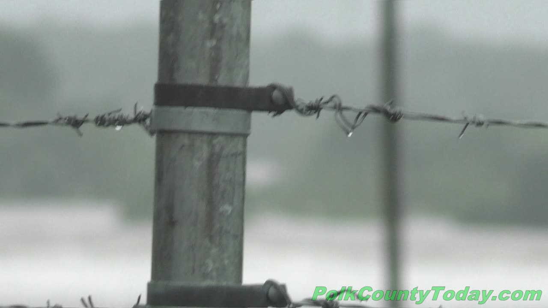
the metal band clamp on post at (213, 107) depth (cm): 82.3
the surface at (517, 71) z distance from camera (cm): 107.0
the surface at (216, 8) observed depth (cm): 82.6
distance from camera to the surface at (230, 122) (cm): 82.6
lens-to-surface at (191, 155) distance (cm): 82.5
direct distance the surface at (216, 8)–the metal band clamp on post at (213, 107) (cm): 6.7
Distance (the surface at (517, 71), the surface at (191, 155)) (cm): 37.2
